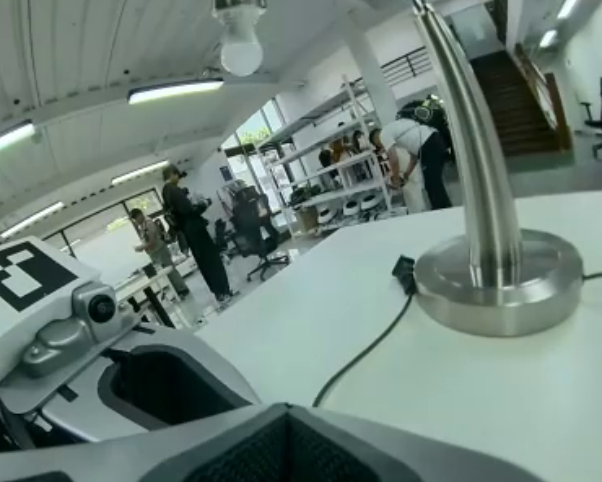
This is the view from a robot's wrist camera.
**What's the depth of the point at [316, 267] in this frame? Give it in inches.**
About 16.9 inches.

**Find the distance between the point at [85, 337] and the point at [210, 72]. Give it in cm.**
I'd say 376.8 centimeters.

